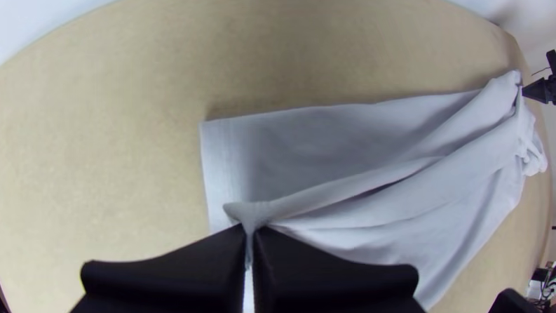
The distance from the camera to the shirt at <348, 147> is 17.1 centimeters.
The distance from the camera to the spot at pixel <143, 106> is 15.2 centimeters.
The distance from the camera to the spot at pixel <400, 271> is 4.4 centimeters.
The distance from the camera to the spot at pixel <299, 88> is 17.9 centimeters.
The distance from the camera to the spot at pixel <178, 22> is 16.5 centimeters.
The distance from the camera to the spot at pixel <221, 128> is 16.0 centimeters.
